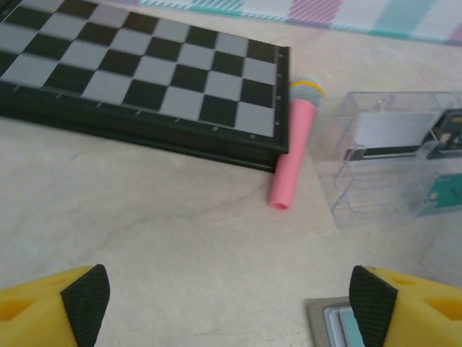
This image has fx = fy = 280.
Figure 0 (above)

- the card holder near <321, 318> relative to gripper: right: 3.3 in; down: 5.9 in; forward: 3.9 in
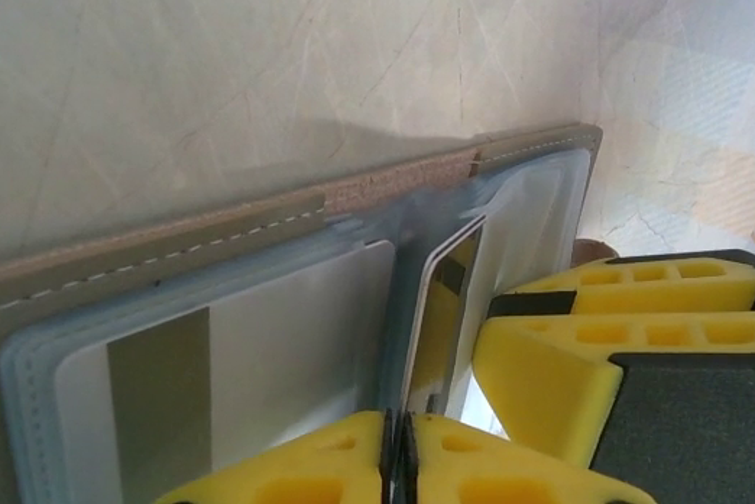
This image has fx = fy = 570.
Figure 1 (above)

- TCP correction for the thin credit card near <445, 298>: right: 0.4 in; up: 0.4 in
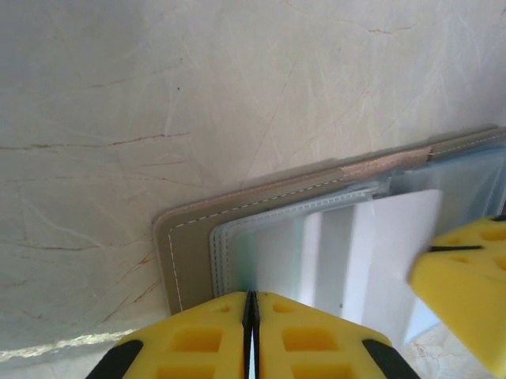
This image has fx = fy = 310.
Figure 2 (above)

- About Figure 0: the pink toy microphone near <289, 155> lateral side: right
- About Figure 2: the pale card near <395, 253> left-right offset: right: 2.2 in
